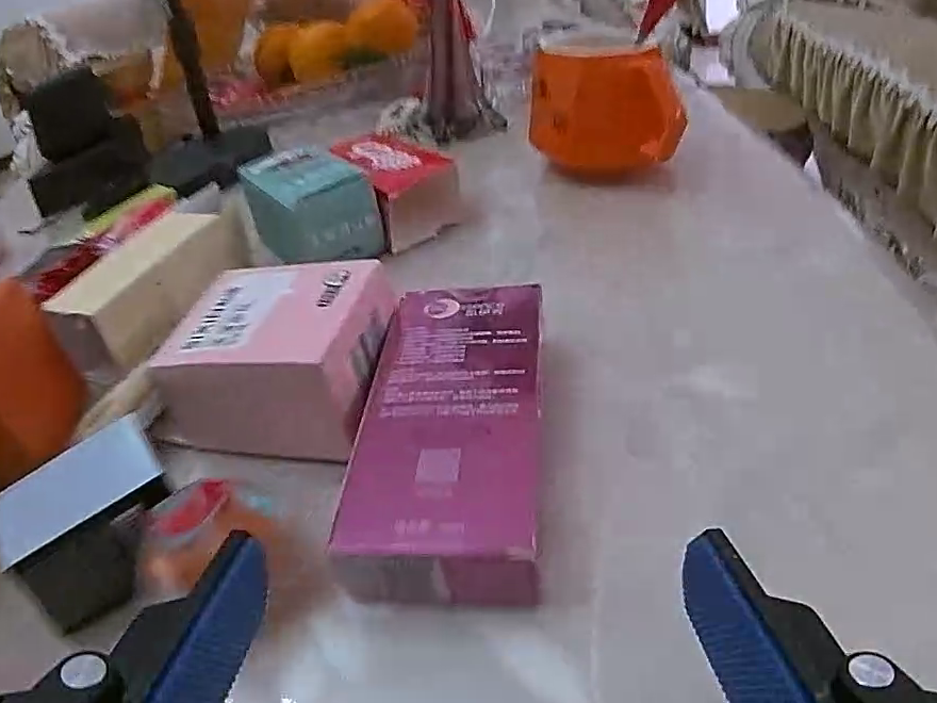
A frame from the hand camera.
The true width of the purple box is 0.056 m.
